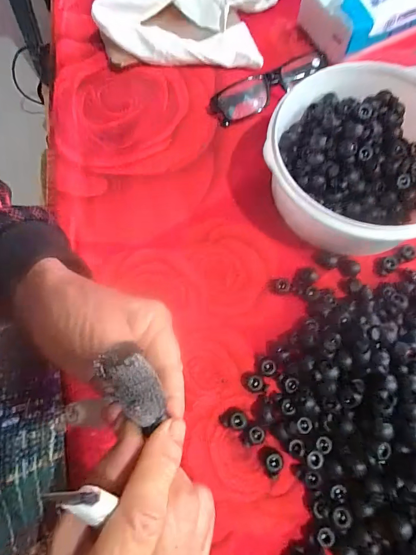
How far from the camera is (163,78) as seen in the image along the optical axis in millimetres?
383

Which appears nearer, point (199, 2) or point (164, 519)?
point (164, 519)

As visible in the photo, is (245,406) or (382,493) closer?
(382,493)

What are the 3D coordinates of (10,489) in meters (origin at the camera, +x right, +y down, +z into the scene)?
(-0.120, 0.129, 0.216)

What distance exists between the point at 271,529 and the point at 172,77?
1.456 ft

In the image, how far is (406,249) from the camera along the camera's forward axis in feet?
0.983

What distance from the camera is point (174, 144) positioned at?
357mm

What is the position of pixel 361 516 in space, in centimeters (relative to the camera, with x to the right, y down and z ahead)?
(10.5, 16.2, 23.1)

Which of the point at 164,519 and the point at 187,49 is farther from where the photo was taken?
the point at 187,49

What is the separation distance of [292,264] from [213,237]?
0.079 metres

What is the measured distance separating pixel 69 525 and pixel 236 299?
0.194 m

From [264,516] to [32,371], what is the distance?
0.645 feet

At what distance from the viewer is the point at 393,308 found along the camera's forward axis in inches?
10.64

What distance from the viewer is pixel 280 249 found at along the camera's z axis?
316 millimetres

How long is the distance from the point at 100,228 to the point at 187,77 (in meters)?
0.210

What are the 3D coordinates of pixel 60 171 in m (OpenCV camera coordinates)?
(-0.148, -0.109, 0.347)

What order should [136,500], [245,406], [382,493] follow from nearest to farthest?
1. [136,500]
2. [382,493]
3. [245,406]

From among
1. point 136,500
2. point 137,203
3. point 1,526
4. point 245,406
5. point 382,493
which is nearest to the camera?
point 136,500

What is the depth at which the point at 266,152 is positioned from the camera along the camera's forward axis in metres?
0.270

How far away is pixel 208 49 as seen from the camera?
15.11 inches

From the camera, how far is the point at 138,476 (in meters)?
0.152

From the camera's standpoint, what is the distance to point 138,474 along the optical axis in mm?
153

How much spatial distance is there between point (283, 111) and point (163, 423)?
268 millimetres
